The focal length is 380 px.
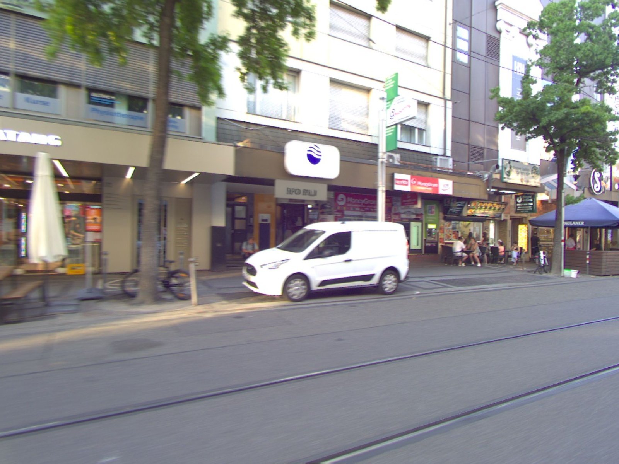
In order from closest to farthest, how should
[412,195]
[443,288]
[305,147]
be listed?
[443,288] → [305,147] → [412,195]

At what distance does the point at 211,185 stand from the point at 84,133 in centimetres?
448

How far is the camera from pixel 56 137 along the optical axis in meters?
8.79

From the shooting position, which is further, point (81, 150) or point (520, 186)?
point (520, 186)

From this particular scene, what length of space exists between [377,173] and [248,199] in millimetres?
6387

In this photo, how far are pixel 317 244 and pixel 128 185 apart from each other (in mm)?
6555

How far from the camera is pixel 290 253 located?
28.7ft

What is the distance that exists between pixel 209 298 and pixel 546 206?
21287mm

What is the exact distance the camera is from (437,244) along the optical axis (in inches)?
719

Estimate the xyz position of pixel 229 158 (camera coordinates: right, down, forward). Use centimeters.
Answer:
(-222, -196, 1064)

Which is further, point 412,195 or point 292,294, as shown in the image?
point 412,195

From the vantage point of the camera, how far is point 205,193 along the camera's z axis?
1281 centimetres

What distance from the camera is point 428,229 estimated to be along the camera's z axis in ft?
59.5

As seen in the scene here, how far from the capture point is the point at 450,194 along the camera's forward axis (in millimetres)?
16847

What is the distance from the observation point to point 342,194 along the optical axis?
15.6 metres

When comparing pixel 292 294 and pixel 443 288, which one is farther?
pixel 443 288

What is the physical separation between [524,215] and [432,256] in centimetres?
755

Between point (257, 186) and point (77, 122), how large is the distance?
739 cm

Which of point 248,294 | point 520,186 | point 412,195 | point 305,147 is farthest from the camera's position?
point 520,186

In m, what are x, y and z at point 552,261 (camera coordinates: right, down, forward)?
(10.19, 1.20, 15.71)

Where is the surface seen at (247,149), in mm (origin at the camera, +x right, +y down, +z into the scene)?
(-1780, -2262, 10993)

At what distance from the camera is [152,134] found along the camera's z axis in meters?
7.92

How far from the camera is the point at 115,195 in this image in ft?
37.8
